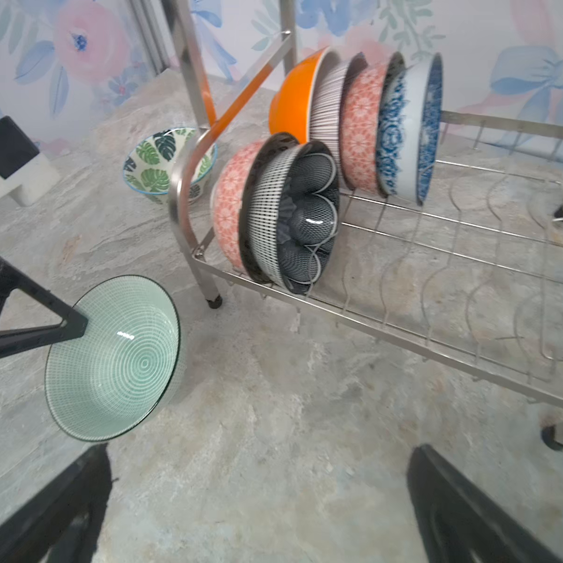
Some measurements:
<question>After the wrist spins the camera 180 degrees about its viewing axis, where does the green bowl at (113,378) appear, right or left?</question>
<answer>right</answer>
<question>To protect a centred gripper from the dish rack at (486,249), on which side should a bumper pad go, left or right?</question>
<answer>right</answer>
